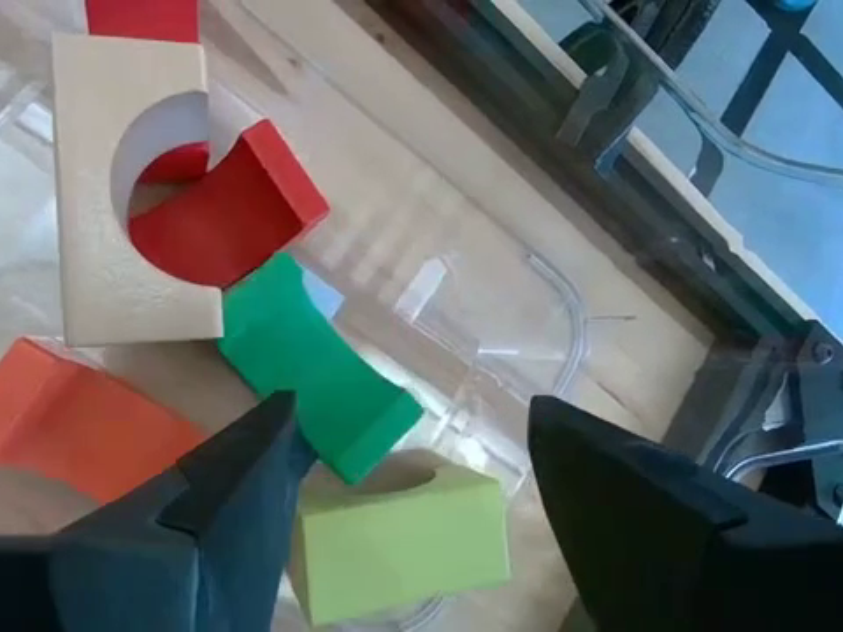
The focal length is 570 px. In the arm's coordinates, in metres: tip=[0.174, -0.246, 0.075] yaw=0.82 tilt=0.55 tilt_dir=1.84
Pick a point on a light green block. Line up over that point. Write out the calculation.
Light green block: pixel (401, 538)
Going straight down, the gripper lands at: (359, 407)
Gap right in the picture ≈ 0.014 m
Gap up in the picture ≈ -0.035 m
Picture right, in the arm's axes = (cos(yaw), sin(yaw)) = (cos(0.82), sin(0.82)) = (0.682, 0.731)
Picture up, in the arm's axes = (-sin(yaw), cos(yaw)) = (-0.731, 0.682)
Move = gap right × picture right + gap up × picture up = 0.014 × (0.682, 0.731) + (-0.035) × (-0.731, 0.682) = (0.035, -0.014) m
New position = tip + move = (0.174, -0.246) + (0.035, -0.014) = (0.209, -0.260) m
Distance to move = √(0.035² + (-0.014)²) = 0.038 m
Lined up to begin with (within 0.02 m)? 0.038 ≥ 0.02, so no
